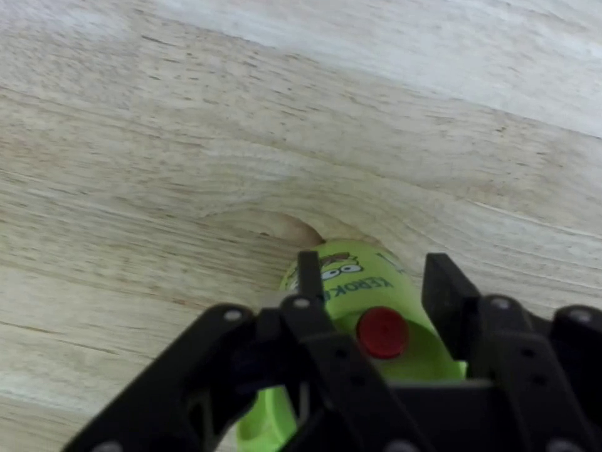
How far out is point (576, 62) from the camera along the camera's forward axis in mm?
247

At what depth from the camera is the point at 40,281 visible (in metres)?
0.28

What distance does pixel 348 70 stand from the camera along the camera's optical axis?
0.811 ft

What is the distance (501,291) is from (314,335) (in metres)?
0.21

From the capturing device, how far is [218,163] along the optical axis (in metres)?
0.26

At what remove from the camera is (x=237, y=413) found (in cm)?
11.7

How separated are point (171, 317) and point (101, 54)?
156mm

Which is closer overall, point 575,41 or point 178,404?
point 178,404

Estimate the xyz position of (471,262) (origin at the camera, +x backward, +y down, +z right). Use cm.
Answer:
(-27.7, 2.2, 10.1)

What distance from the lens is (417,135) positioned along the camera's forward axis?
0.842 ft

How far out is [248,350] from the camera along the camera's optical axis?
0.11 metres

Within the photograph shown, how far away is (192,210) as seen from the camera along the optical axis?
26.7 centimetres

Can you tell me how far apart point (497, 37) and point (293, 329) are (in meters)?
0.21

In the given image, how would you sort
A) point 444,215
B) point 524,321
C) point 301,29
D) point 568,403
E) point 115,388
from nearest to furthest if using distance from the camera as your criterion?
point 568,403
point 524,321
point 301,29
point 444,215
point 115,388

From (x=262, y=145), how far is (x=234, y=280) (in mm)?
83

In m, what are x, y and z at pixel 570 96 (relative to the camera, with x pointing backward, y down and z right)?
(-0.252, -0.070, 0.146)

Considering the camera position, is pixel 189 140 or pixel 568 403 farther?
pixel 189 140

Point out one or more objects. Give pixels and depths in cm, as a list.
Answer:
- red marker (384, 333): 16.0 cm
